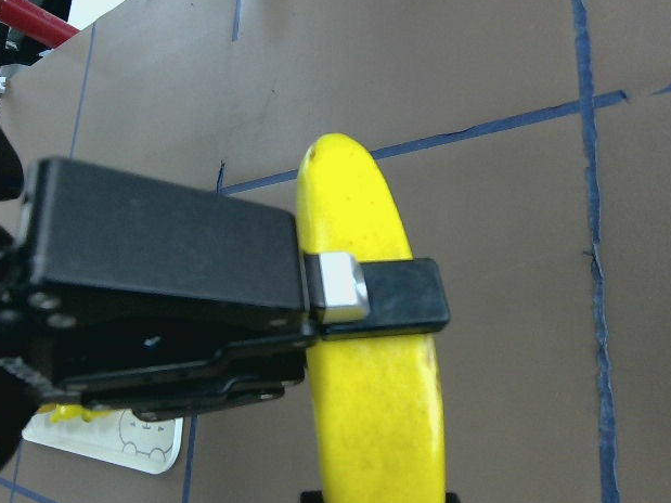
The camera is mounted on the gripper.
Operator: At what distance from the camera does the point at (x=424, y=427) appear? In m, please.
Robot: 0.118 m.
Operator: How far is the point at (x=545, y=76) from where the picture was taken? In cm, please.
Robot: 38.4 cm.
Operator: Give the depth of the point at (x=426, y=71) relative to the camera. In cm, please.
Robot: 45.1 cm.
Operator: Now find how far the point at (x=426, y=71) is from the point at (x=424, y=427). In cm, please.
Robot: 39.5 cm.
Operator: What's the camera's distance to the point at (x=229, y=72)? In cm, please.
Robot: 63.3 cm.
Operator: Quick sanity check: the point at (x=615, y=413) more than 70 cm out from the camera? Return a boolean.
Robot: False
